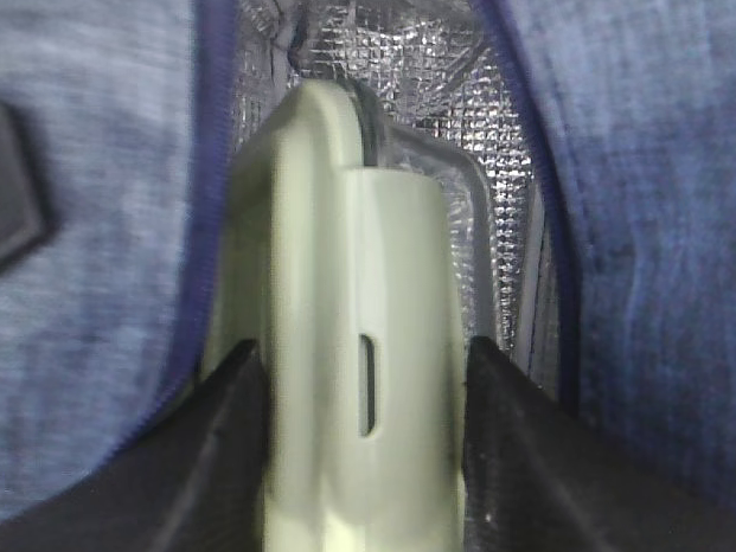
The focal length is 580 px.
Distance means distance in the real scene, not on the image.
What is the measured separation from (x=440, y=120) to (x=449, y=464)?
0.252 m

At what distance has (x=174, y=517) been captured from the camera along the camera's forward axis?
64 millimetres

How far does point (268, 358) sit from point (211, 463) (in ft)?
0.097

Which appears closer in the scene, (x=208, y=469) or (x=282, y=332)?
(x=208, y=469)

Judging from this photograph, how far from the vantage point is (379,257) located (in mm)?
90

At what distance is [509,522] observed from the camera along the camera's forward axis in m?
0.087

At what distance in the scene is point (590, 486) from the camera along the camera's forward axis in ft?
0.231

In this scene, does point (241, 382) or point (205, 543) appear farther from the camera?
point (241, 382)

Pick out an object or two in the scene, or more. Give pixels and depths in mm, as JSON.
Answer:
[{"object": "lunch box", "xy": [354, 290], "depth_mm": 89}]

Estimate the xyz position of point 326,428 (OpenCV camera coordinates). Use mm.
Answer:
(-7, 24, 93)

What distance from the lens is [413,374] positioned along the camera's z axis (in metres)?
0.092

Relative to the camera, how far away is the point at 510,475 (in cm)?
8.5

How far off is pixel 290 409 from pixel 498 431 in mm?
33

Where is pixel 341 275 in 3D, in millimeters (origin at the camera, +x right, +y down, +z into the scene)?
(-4, 0, 90)

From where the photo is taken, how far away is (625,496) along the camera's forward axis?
0.223 ft

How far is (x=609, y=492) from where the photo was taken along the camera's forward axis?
0.069 metres
